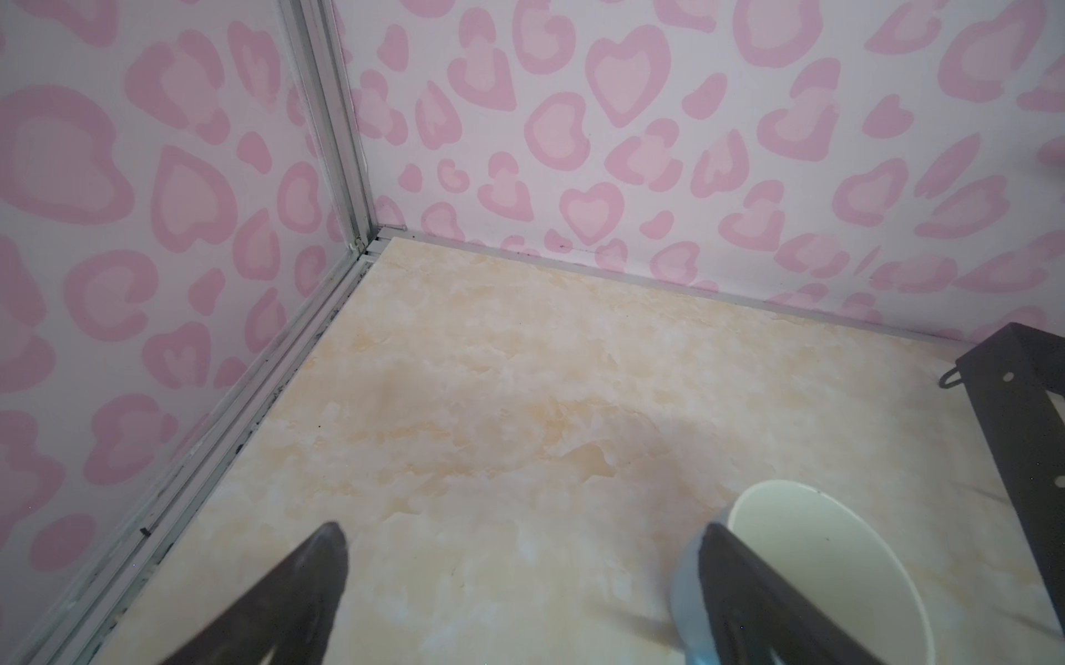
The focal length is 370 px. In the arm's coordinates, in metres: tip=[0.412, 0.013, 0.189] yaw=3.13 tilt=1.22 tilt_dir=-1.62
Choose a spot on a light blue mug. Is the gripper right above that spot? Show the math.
Light blue mug: pixel (835, 571)
Going straight down, the gripper lands at: (490, 635)
Gap right in the image ≈ 0.176 m
Gap up in the image ≈ 0.019 m
Image right, in the arm's axes = (cos(yaw), sin(yaw)) = (cos(3.13), sin(3.13)) = (-1.000, 0.012)
Image up, in the arm's axes = (-sin(yaw), cos(yaw)) = (-0.012, -1.000)
Move = gap right · image right + gap up · image up = 0.176 · (-1.000, 0.012) + 0.019 · (-0.012, -1.000) = (-0.176, -0.017) m
New position = tip + move = (0.412, 0.013) + (-0.176, -0.017) = (0.236, -0.004) m
Distance to move = √((-0.176)² + (-0.017)²) = 0.177 m
Lined up (within 0.02 m)? 0.177 ≥ 0.02, so no
